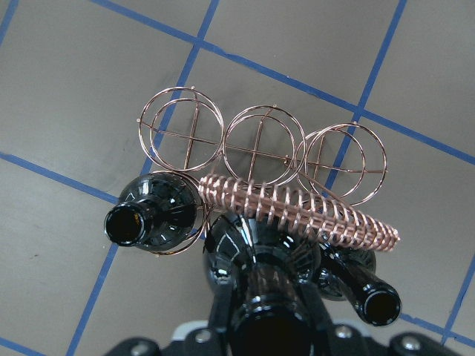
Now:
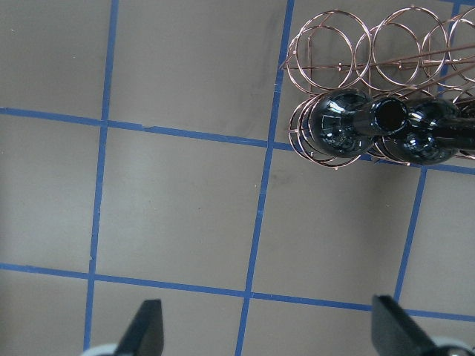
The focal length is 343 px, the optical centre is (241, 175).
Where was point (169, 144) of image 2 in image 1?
[23, 178]
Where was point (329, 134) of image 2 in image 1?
hidden
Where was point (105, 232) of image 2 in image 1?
out of view
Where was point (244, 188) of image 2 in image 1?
[91, 246]
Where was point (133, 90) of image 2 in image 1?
[1, 112]
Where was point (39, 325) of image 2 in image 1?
out of view
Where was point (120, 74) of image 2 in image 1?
out of view
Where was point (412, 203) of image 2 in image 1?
hidden
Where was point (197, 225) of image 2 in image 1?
[29, 274]
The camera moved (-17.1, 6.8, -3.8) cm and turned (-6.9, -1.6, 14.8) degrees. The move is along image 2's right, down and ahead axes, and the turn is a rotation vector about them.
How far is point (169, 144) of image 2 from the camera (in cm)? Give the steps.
Same point in image 1: (23, 178)
Lens distortion: small
Without the rotation = (23, 178) rotated by (6.9, 1.6, -14.8) degrees = (39, 191)
Disparity in x = 39 − 169 = -130 px
Pixels from centre = 39 − 241 = -202 px
Depth = (focal length × move right − pixels from centre × move ahead) / disparity = (343 × (-17.1) − (-202) × (-3.8)) / (-130) = (-5865.3 − 767.6) / (-130) = -6632.9 / (-130) = 51.0 cm
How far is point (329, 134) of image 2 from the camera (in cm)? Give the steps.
Same point in image 1: hidden, so can't triangulate
Estimated depth ≈ 34.1 cm
